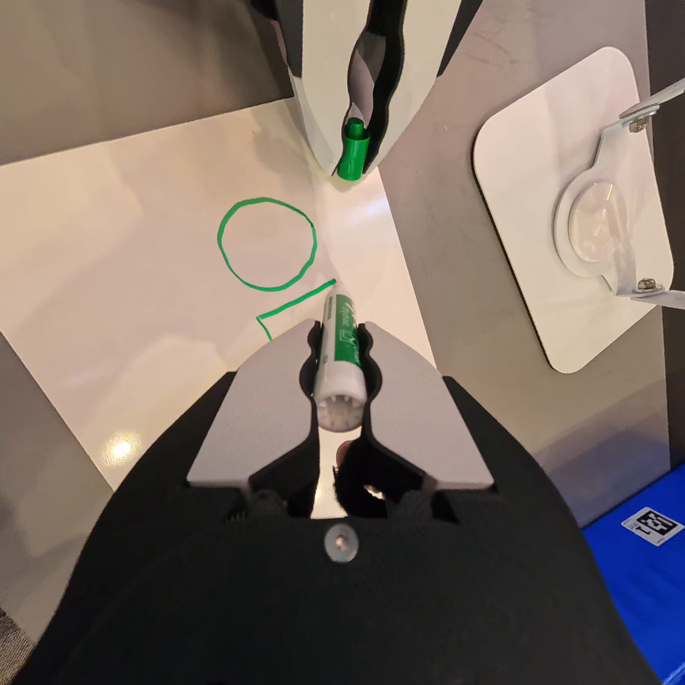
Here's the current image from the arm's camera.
lens-to-spot at column 64, row 120 distance: 142 millimetres
camera depth of the spot at column 21, row 133: 138 millimetres
camera depth of the spot at column 453, row 390: 89 millimetres
spatial distance the spot at column 373, row 409 to the spot at column 64, row 120: 204 millimetres
